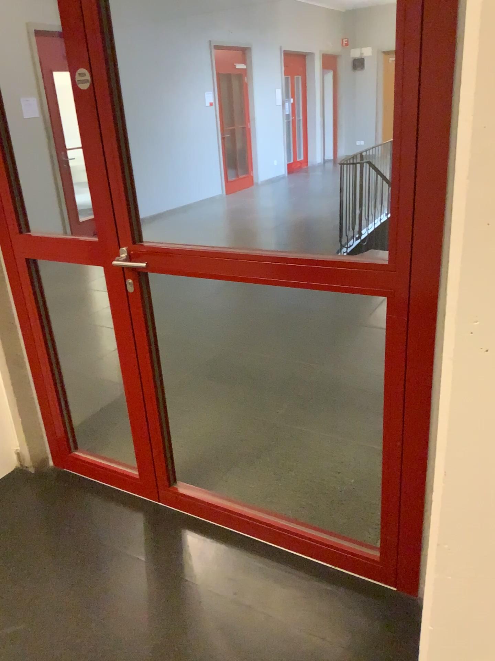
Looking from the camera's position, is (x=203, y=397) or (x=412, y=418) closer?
(x=412, y=418)

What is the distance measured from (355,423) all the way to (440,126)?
1765mm

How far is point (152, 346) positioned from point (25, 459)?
1.01 metres

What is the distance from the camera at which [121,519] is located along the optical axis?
219cm

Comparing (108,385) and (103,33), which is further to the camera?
(108,385)

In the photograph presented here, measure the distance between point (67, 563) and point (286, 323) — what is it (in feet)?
7.83

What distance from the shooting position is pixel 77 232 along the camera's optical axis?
2.62 m

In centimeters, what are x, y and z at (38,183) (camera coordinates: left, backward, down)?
(82, -216, -55)

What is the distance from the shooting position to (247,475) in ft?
7.96

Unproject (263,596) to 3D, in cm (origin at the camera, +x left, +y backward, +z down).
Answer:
(-5, -180, 89)

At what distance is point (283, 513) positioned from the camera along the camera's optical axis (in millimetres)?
2154

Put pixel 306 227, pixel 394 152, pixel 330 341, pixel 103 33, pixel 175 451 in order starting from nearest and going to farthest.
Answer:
1. pixel 394 152
2. pixel 103 33
3. pixel 175 451
4. pixel 330 341
5. pixel 306 227

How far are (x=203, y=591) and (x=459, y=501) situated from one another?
1244mm

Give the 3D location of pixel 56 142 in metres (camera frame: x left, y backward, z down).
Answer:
(0.87, -2.52, -0.83)

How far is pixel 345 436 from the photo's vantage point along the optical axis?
8.65 feet

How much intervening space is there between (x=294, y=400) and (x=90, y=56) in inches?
77.1

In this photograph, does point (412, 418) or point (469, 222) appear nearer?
point (469, 222)

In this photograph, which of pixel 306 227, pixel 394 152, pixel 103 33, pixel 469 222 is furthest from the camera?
pixel 306 227

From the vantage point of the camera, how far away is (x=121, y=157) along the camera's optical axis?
1805 mm

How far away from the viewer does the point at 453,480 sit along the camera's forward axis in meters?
0.85

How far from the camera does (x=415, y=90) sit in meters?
1.24

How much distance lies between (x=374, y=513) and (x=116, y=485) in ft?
3.52

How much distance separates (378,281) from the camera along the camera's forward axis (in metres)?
1.46
